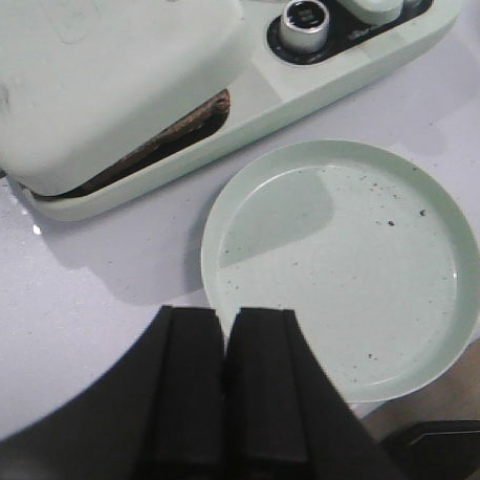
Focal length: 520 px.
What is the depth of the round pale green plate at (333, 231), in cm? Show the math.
Real span: about 18.5 cm
Edge pixels: (221, 193), (471, 333)
Span in pixels = sqrt((471 - 221)^2 + (333 - 193)^2) = 287 px
Distance from the camera = focal length * real span / span in pixels = 520 * 18.5 / 287 = 33.5 cm
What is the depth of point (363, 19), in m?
0.337
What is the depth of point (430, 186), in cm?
36.9
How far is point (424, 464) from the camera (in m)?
0.872
